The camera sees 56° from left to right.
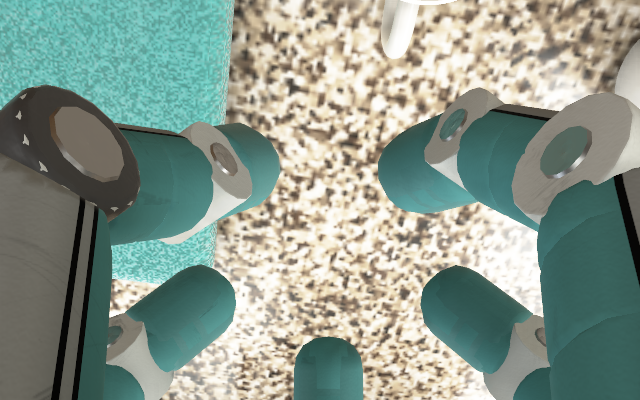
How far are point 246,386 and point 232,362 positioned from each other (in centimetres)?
3.2

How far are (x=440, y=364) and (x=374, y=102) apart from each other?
0.251 meters

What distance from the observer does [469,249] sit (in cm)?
45.6

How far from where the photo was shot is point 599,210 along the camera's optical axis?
0.202 ft

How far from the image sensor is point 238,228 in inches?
17.68

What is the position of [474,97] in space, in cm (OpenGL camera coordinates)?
(2.7, 1.8, -10.3)

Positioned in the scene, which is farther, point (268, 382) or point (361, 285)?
point (268, 382)

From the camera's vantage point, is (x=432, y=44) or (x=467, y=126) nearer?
(x=467, y=126)

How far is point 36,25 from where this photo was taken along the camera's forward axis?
0.328 metres

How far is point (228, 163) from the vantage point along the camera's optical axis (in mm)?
104

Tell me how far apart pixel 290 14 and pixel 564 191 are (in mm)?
324

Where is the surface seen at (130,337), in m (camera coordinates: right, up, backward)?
(-0.041, -0.030, -0.129)

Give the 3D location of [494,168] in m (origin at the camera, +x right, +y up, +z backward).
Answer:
(0.025, 0.005, -0.086)

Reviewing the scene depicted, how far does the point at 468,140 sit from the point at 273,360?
1.491ft

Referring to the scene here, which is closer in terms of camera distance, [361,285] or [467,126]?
[467,126]

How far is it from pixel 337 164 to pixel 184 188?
33.4 centimetres

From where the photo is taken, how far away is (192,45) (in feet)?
1.091

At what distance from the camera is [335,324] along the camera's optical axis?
497mm

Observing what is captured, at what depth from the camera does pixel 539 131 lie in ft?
0.259

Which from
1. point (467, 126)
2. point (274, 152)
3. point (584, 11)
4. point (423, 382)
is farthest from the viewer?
point (423, 382)

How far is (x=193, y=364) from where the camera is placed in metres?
0.524

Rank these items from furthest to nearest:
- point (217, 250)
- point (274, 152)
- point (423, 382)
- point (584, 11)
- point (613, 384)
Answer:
point (423, 382)
point (217, 250)
point (584, 11)
point (274, 152)
point (613, 384)

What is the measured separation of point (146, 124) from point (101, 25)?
2.40 inches
